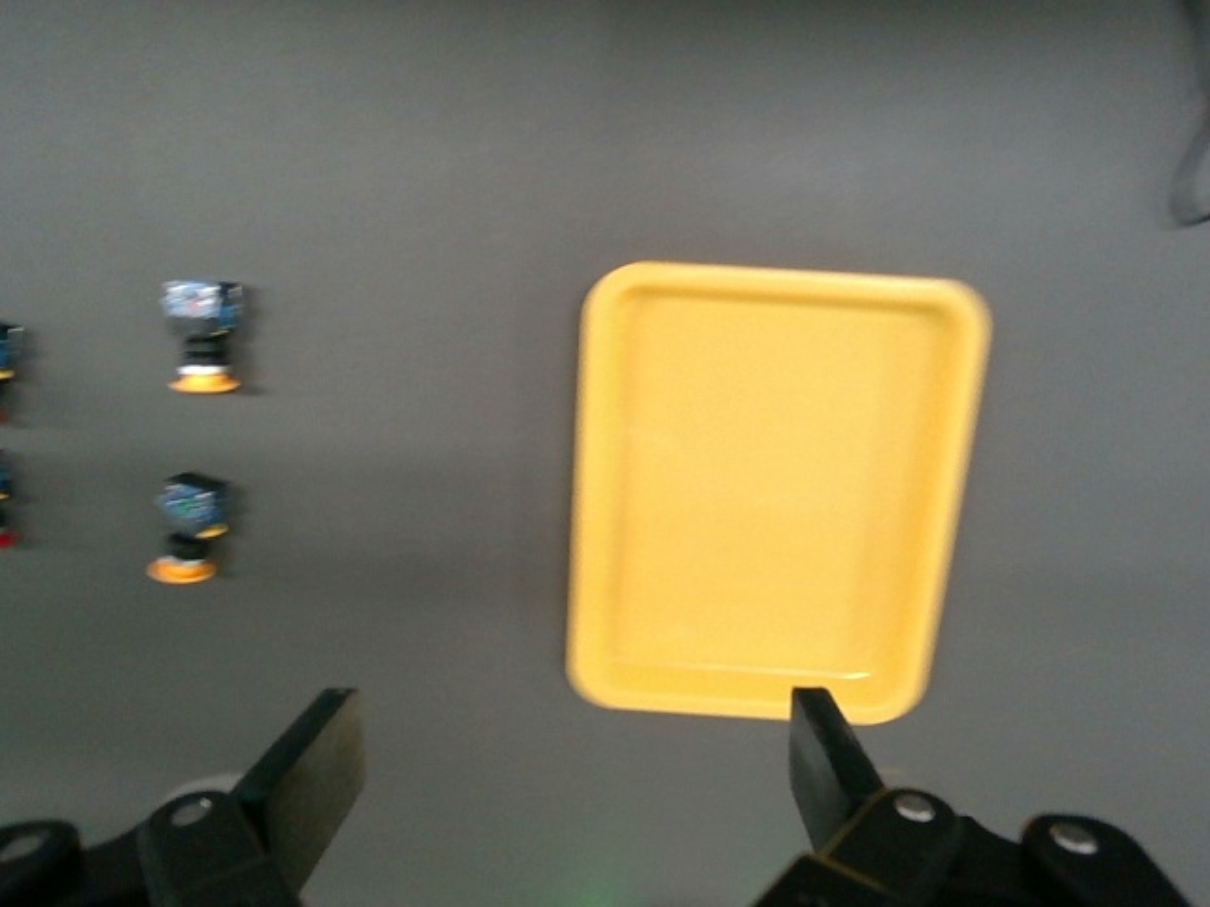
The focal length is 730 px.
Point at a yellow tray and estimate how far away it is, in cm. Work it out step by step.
Position in the image: (776, 429)
Edge pixels: (762, 717), (789, 270)
Size in pixels = sqrt((789 - 762)**2 + (717 - 270)**2) = 448 px
Real size ~ 33.7 cm
Distance from the camera = focal length * real size / size in pixels = 730 * 33.7 / 448 = 54.9 cm
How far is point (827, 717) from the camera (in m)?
0.13
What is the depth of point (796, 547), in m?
0.55
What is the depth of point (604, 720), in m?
0.60
